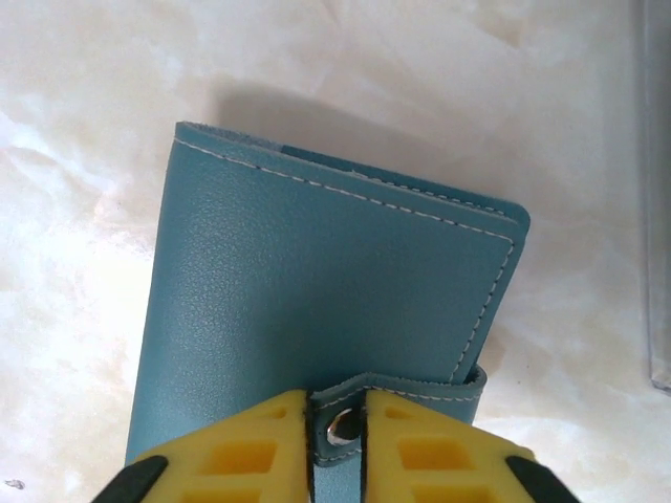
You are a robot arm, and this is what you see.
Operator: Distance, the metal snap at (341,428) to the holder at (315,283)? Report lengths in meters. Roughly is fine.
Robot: Roughly 0.03 meters.
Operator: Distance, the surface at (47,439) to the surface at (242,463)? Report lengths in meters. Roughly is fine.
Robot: Roughly 0.08 meters.
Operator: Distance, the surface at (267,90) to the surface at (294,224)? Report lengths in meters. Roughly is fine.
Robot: Roughly 0.03 meters.
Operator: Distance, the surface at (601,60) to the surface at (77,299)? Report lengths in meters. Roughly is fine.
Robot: Roughly 0.13 meters.
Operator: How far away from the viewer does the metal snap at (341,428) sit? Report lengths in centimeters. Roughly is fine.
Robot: Roughly 9 centimeters.
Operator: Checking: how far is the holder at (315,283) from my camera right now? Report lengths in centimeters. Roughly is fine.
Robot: Roughly 8 centimeters.
